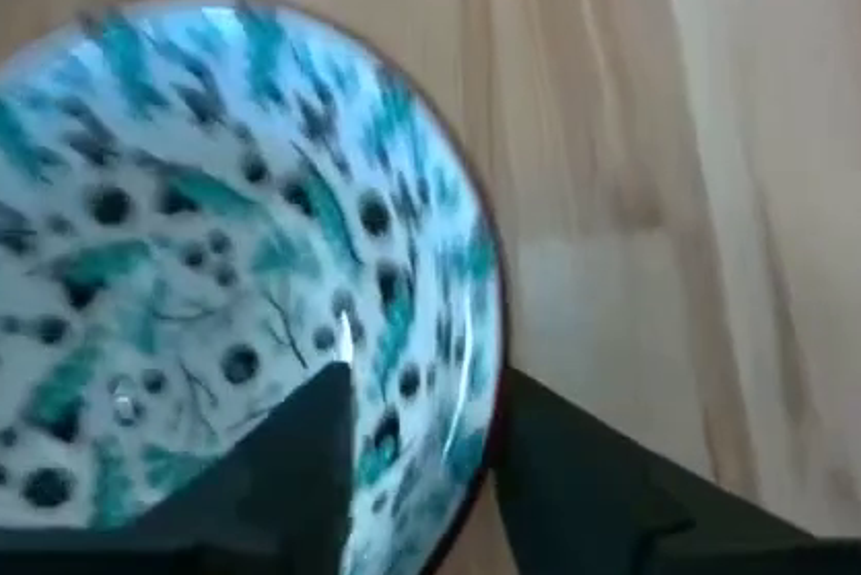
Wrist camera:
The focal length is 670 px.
### For a straight-on approach to the patterned bowl seen at <153, 291>, what lateral and vertical repositioning does the gripper need first, in cm? Leave out the unit. Use signs: + is right and down.
[-5.5, -0.7]

### how far in front of the tool tip is the patterned bowl seen at <153, 291>, along the approach
Use cm. Leave out the unit.
3.1

